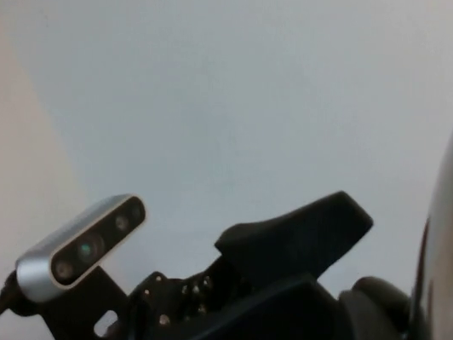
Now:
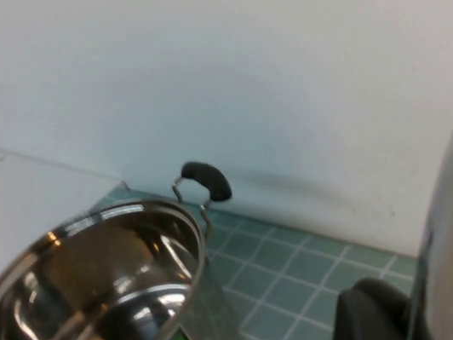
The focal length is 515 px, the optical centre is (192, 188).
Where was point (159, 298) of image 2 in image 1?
out of view
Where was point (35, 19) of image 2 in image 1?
[277, 169]
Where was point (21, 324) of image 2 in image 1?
out of view
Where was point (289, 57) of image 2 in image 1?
out of view
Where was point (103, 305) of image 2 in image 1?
out of view
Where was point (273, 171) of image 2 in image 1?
out of view
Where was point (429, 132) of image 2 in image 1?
out of view
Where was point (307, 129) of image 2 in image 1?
out of view
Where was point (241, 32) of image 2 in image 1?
out of view
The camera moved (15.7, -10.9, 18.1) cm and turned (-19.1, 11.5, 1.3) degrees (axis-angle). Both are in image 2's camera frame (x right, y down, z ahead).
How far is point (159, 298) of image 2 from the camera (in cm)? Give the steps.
In image 1: out of view, so can't triangulate
Depth ≈ 56.6 cm
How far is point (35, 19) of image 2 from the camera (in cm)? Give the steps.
In image 1: (277, 169)
Lens distortion: small
Without the rotation = (277, 169) rotated by (19.1, -11.5, -1.3) degrees = (172, -12)
Disparity in x = 172 − 35 = 137 px
Pixels from centre = 172 − 192 = -20 px
Depth = (focal length × move right − pixels from centre × move ahead) ÷ disparity = (515 × 15.7 − (-20) × 18.1) ÷ 137 = (8085.5 − (-362)) ÷ 137 = 8447.5 ÷ 137 = 61.7 cm
